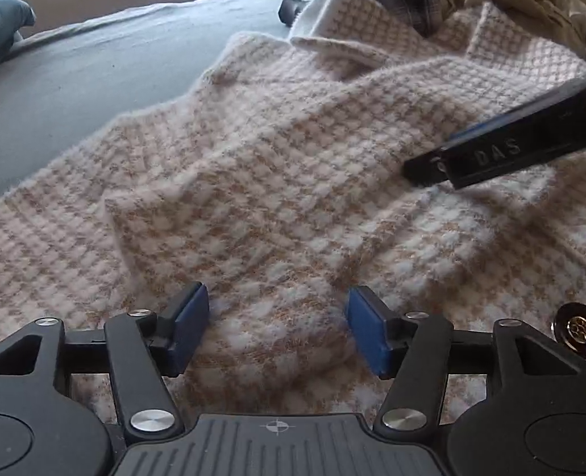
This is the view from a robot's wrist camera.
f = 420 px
Find the real distance, not the image one, between point (499, 234) and point (227, 346). (in cm)
12.7
How far does the camera sit from point (499, 234), in cm?
17.8
Say whether point (227, 346) is located less than 30 centimeters from the camera that shot this. (Y/N)
Y
How far does the camera sit from point (324, 158), in cm?
21.6
Roughly how far is point (114, 17) from point (324, 158) in the actual scene, in cm?
76.7
